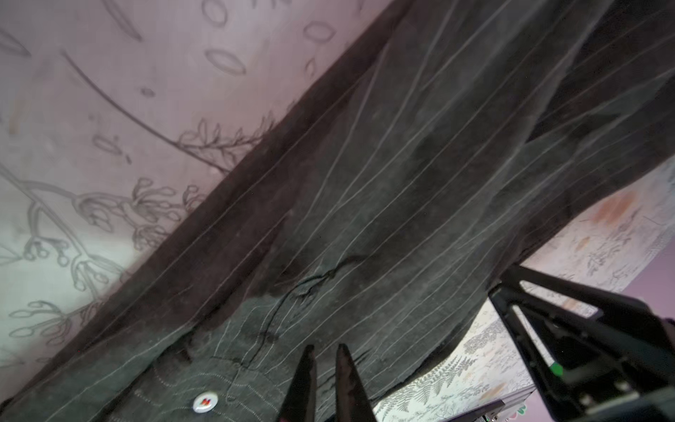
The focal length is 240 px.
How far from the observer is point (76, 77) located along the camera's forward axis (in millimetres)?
60

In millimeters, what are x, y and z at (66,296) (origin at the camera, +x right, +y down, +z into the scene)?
(-97, 28, 79)

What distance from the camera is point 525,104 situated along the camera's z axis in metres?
0.095

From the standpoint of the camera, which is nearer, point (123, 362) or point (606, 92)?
point (123, 362)

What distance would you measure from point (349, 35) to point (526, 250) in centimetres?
20.1

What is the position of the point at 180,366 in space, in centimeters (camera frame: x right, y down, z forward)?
(-6.3, 5.8, 9.0)

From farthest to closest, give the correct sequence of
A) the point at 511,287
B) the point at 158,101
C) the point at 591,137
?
the point at 511,287, the point at 591,137, the point at 158,101

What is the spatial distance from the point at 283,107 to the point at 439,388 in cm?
36.2

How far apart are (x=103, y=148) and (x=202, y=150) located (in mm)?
26

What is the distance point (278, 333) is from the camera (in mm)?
122

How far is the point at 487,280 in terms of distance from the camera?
0.572 ft

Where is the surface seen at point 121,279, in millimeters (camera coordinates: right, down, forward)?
(-81, 24, 85)

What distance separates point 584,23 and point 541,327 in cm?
15.8

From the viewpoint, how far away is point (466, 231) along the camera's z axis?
4.30 inches

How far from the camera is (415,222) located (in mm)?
109

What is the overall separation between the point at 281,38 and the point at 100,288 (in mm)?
104

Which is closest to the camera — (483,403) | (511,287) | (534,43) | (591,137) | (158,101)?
(158,101)

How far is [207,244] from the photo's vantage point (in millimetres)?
87

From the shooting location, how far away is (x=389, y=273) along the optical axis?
114mm

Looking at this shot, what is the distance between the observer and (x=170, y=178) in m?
0.079

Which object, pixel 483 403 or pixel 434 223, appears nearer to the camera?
pixel 434 223

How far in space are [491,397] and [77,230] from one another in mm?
628
